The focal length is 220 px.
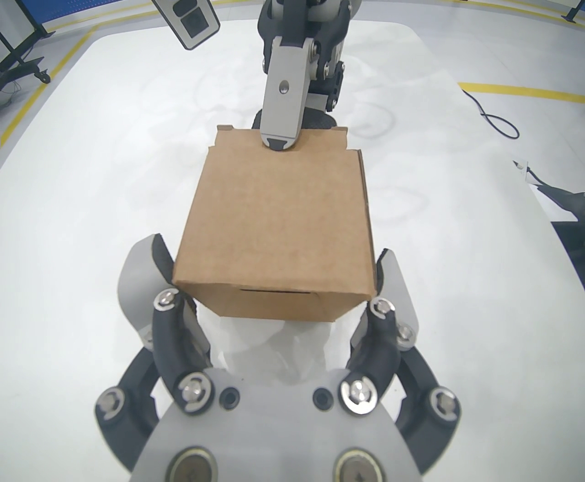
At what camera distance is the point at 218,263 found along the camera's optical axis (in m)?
0.086

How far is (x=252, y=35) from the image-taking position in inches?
13.56

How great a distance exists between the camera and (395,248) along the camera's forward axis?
7.04 inches

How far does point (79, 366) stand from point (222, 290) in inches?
5.60

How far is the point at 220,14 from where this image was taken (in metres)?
1.824

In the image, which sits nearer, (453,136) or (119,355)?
(119,355)

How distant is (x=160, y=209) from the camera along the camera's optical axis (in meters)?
0.198

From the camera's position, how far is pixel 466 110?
26.1 cm

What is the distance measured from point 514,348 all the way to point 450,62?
2.010m

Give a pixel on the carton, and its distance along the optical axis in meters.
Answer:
(279,229), 0.093 meters

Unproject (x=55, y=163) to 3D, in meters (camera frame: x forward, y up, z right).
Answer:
(0.228, 0.093, -0.253)

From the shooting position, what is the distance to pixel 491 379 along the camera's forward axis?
0.135 meters

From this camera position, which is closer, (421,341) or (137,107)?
(421,341)

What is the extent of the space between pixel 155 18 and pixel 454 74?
8.537 ft

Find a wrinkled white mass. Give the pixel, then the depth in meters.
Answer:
(275,346), 0.148 meters

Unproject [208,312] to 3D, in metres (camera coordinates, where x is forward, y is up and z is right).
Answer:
(0.158, -0.049, -0.052)

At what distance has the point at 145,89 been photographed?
0.930 feet

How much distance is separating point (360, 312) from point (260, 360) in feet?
0.257

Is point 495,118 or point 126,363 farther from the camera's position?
point 495,118
